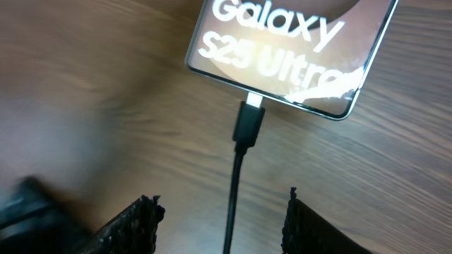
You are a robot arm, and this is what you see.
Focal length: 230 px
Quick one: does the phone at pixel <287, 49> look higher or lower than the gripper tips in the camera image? The phone at pixel <287, 49> is higher in the camera image.
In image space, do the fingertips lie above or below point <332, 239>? The fingertips appear above point <332, 239> in the picture.
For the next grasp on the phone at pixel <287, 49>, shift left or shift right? Going by the photo, right.
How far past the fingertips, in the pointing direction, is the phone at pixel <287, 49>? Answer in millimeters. 27 mm from the fingertips.
